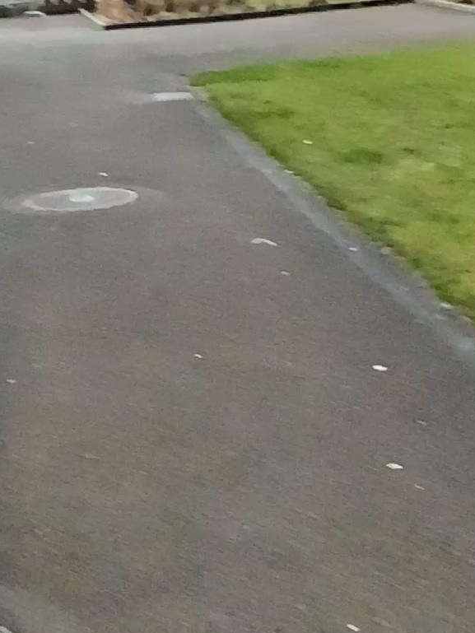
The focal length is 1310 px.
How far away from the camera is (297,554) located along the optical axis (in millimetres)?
3207

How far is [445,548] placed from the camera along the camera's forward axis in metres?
3.21

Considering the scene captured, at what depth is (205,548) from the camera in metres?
3.26

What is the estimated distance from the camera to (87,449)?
3.88 meters

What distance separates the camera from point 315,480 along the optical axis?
11.9ft
